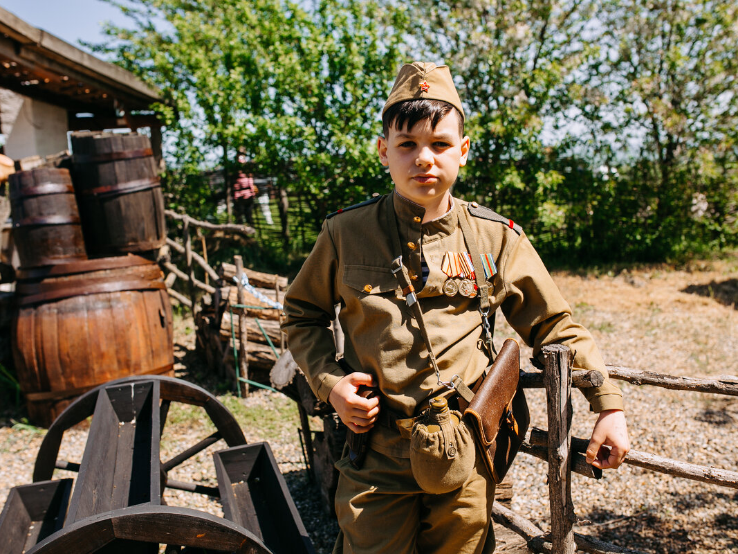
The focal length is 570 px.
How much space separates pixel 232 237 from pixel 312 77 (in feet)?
8.78

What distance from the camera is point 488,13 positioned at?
9095 mm

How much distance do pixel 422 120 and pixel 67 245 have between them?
12.8ft

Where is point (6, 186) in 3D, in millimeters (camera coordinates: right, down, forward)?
(-3866, -963, 5997)

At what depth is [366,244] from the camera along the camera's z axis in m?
1.85

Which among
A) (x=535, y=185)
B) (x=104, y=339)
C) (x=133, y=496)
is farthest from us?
(x=535, y=185)

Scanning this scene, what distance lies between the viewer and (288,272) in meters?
9.12

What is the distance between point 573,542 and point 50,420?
13.7ft

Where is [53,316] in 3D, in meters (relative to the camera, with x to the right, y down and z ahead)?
(-2.45, 0.31, 4.37)

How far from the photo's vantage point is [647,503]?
333cm

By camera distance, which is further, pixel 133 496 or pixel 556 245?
pixel 556 245

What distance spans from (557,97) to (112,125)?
24.1 ft

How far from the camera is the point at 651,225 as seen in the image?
30.8ft

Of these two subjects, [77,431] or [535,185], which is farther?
[535,185]

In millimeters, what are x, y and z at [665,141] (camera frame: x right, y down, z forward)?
(4822, -2204, 9381)

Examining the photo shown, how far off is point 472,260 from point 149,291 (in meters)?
3.74

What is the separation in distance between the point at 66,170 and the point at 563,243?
25.1 feet

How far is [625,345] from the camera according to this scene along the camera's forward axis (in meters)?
5.89

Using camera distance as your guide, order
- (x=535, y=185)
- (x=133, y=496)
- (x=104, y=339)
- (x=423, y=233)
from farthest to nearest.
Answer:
(x=535, y=185)
(x=104, y=339)
(x=133, y=496)
(x=423, y=233)

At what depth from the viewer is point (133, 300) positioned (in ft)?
15.2

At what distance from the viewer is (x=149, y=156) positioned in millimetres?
5109

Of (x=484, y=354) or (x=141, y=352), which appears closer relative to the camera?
(x=484, y=354)

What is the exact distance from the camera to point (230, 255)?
9.12 meters
